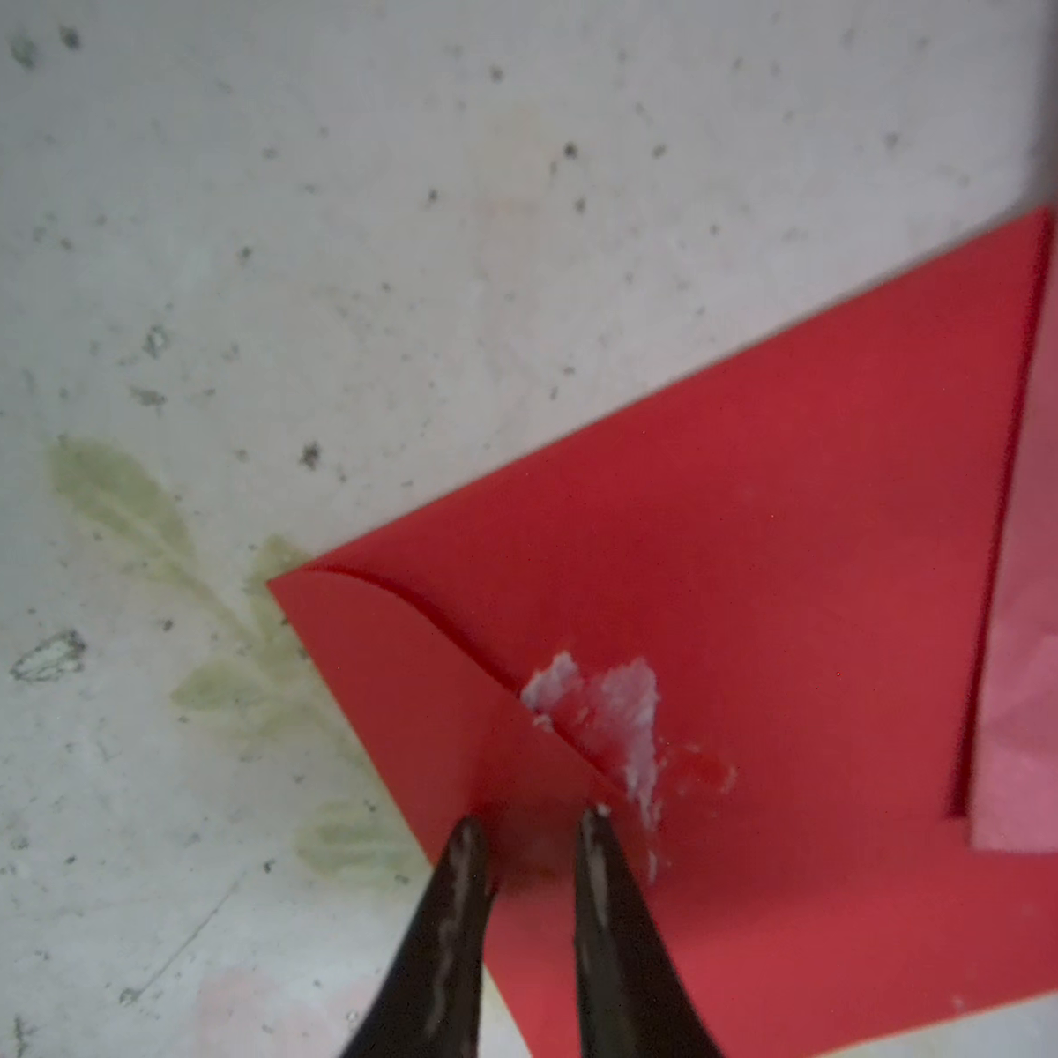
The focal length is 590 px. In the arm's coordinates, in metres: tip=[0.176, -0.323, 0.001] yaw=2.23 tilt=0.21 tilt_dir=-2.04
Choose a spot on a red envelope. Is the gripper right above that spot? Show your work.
Red envelope: at (748, 512)
Where the gripper would land: (529, 850)
Offset right in the image ~ 0.028 m
Offset up in the image ~ 0.054 m
Image right, in the arm's axes = (cos(yaw), sin(yaw)) = (cos(2.23), sin(2.23)) = (-0.612, 0.790)
Image up, in the arm's axes = (-sin(yaw), cos(yaw)) = (-0.790, -0.612)
Move = offset right * image right + offset up * image up = 0.028 * (-0.612, 0.790) + 0.054 * (-0.790, -0.612) = (-0.060, -0.011) m
New position = tip + move = (0.176, -0.323) + (-0.060, -0.011) = (0.116, -0.334) m
Length of the move = sqrt((-0.060)**2 + (-0.011)**2) = 0.061 m
Lined up (within 0.02 m)? 0.061 >= 0.02, so no
